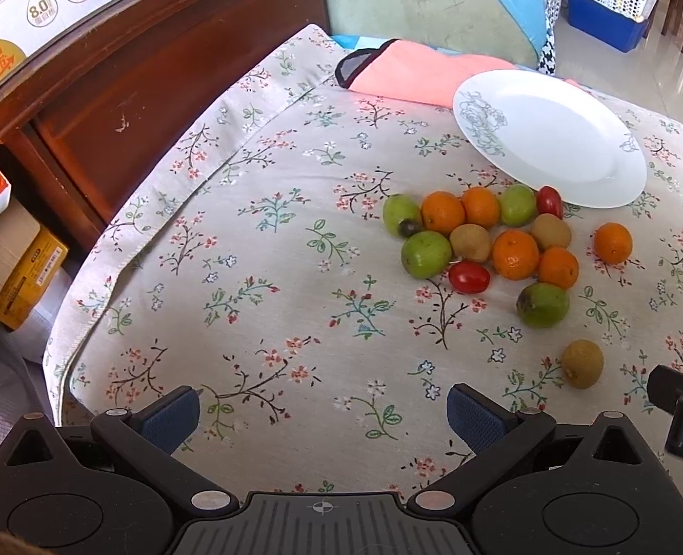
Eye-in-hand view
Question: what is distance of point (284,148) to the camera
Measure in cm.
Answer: Its depth is about 34cm.

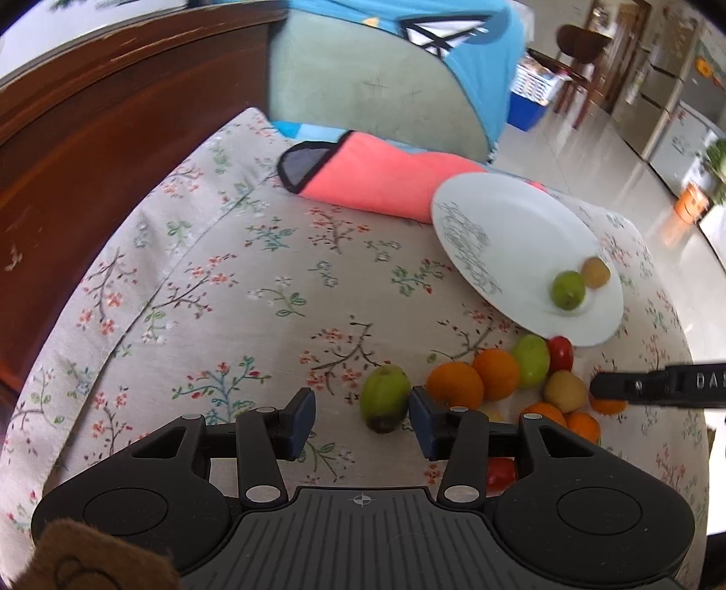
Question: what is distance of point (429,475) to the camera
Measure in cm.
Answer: Its depth is about 16cm.

